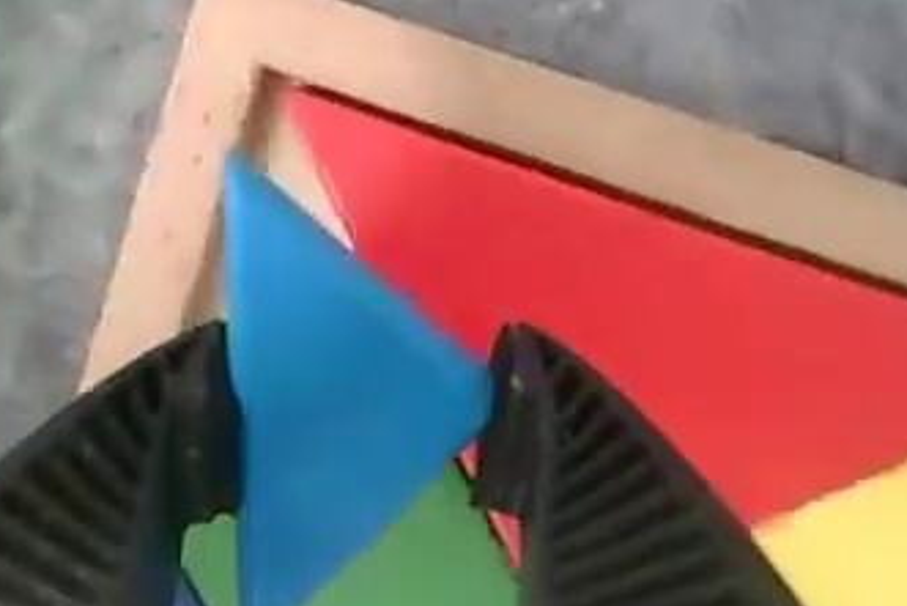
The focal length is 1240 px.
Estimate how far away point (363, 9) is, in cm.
14.5
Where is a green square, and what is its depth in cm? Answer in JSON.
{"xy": [420, 604], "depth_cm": 14.8}
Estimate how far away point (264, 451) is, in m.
0.117
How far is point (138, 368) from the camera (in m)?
0.114
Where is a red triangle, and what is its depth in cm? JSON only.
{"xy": [790, 377], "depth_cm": 14.0}
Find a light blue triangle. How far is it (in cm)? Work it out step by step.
Position in the image: (360, 398)
Opposite edges: (239, 401), (488, 392)
Size in pixels = sqrt((488 - 239)^2 + (401 - 392)^2) = 249 px
Actual size: about 2.4 cm
Distance from the camera = focal length * actual size / size in pixels = 1240 * 2.4 / 249 = 12.0 cm
